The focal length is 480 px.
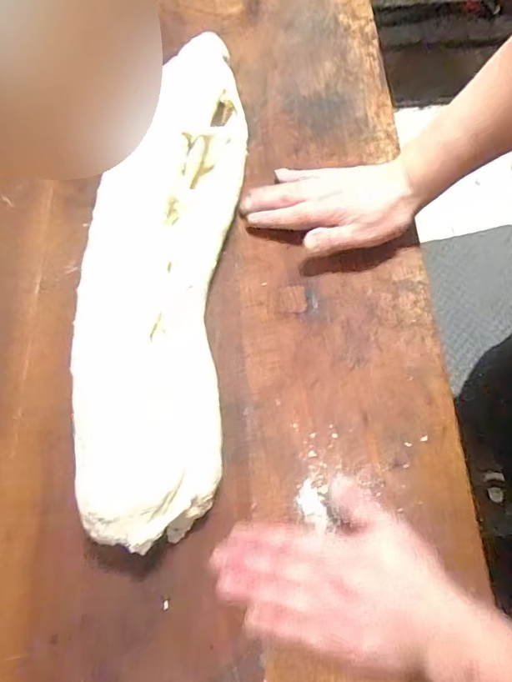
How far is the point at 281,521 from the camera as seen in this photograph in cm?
41.1

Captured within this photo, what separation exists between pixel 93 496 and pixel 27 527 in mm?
102

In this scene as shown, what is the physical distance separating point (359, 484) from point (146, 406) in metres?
0.199

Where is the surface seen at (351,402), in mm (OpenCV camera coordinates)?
(91, 58, 454)

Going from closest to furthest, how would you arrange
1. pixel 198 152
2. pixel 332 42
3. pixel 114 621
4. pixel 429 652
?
pixel 429 652, pixel 114 621, pixel 198 152, pixel 332 42

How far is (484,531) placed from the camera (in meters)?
0.573

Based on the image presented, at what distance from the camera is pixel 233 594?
0.388 metres

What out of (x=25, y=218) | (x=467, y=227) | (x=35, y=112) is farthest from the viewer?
(x=467, y=227)

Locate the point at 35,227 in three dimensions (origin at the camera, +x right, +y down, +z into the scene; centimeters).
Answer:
(-24.8, -12.8, 53.8)

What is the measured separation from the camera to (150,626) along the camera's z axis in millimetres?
386

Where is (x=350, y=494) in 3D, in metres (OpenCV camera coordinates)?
(0.083, 0.135, 0.418)

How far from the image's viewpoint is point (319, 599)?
14.73 inches

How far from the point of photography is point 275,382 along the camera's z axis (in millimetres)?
464

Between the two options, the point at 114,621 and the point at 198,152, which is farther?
the point at 198,152

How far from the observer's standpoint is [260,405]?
0.455 meters

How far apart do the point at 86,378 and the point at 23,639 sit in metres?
0.212

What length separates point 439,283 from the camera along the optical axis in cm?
139.9

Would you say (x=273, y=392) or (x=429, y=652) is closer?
(x=429, y=652)

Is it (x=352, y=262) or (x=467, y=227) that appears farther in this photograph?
(x=467, y=227)

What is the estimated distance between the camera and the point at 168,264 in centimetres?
46.3

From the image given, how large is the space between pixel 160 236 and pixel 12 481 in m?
0.265

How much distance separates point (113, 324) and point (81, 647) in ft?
0.867

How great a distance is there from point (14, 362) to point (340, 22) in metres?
0.593
